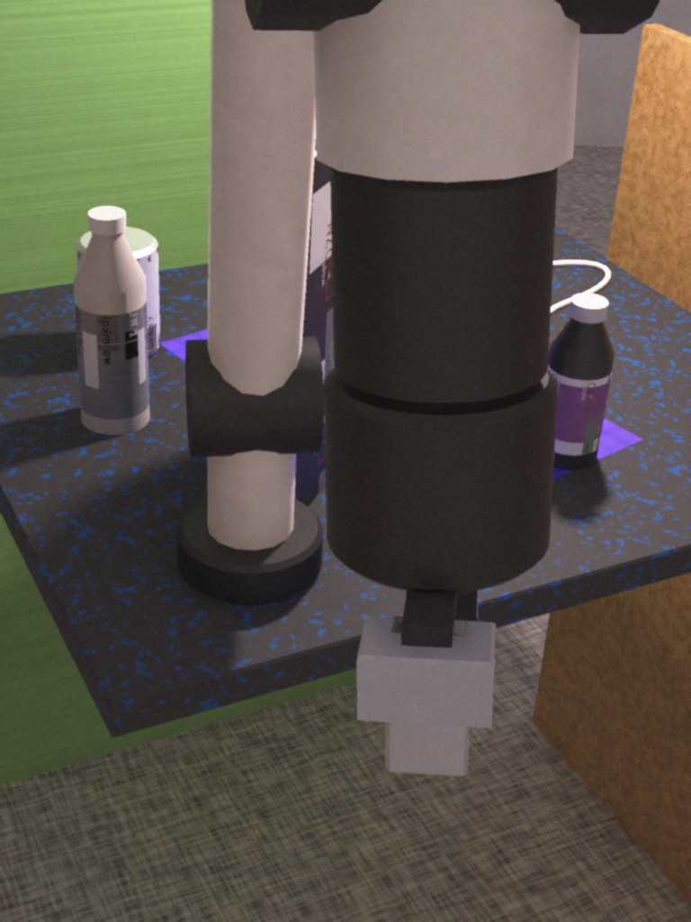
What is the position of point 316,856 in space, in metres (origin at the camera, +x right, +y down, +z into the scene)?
(-0.041, 0.554, 1.927)

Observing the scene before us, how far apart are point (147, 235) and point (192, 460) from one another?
249 mm

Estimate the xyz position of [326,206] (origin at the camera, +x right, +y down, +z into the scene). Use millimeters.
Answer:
(-14, -181, 978)

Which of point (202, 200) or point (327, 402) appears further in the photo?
point (202, 200)

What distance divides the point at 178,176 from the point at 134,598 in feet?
2.652

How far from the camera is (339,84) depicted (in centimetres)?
31.3

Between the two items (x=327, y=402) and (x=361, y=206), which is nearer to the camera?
(x=361, y=206)

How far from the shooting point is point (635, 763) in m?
1.943

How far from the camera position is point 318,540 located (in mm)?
1005

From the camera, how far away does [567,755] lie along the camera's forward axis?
2111mm

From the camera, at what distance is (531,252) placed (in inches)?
12.95

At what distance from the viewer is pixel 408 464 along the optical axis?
0.341m

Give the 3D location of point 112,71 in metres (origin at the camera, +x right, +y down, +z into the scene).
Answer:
(-0.264, -0.442, 1.563)

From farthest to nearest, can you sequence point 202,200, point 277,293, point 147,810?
point 147,810 → point 202,200 → point 277,293

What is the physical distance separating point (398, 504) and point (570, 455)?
2.731 feet

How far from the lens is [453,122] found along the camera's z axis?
305 mm

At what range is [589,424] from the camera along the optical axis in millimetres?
1147

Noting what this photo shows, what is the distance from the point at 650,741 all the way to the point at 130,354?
42.23 inches

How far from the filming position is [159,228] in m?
1.686

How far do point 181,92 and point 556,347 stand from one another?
0.694 meters

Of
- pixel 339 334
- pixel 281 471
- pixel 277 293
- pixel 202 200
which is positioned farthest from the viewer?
pixel 202 200

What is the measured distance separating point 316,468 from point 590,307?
0.255 meters
